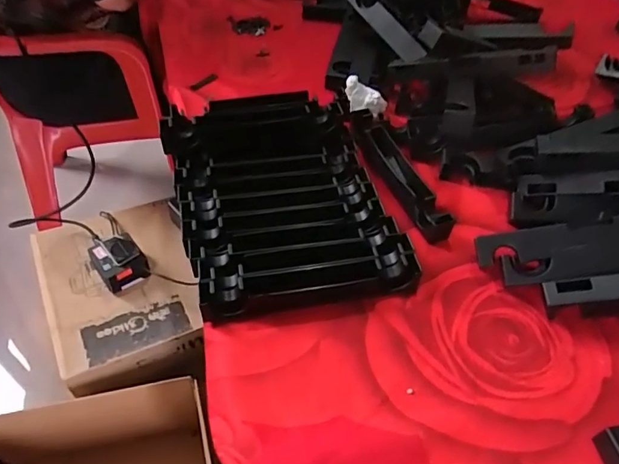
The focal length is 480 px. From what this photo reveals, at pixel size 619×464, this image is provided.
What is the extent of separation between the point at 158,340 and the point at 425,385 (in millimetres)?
480

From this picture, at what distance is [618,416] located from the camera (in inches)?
14.77

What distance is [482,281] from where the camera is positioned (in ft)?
1.537

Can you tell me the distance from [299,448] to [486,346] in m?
0.185

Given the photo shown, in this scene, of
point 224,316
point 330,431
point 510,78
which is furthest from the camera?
point 510,78

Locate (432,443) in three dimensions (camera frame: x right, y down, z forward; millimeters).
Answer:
(91, 156, 354)

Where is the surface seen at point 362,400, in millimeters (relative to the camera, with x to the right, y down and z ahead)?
(42, 132, 377)

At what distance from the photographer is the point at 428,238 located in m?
0.497

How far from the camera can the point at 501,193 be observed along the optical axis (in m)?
0.552

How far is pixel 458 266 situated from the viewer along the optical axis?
47.9cm

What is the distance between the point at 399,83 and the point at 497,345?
1.297ft

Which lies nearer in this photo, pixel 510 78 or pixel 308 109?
pixel 308 109

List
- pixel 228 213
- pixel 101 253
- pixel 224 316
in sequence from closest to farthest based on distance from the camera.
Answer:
pixel 224 316
pixel 228 213
pixel 101 253

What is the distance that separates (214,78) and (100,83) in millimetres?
259

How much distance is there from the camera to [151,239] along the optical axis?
0.891m

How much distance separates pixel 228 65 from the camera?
0.683 meters

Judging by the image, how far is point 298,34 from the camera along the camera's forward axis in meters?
0.799

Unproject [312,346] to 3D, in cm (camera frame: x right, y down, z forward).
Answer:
(0.2, 9.7, 40.9)

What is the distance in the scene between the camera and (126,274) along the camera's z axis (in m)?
0.782

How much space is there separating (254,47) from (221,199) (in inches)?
14.48

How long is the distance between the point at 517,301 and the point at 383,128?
264 millimetres

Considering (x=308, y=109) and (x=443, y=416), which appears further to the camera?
(x=308, y=109)

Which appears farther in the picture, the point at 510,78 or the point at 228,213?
the point at 510,78
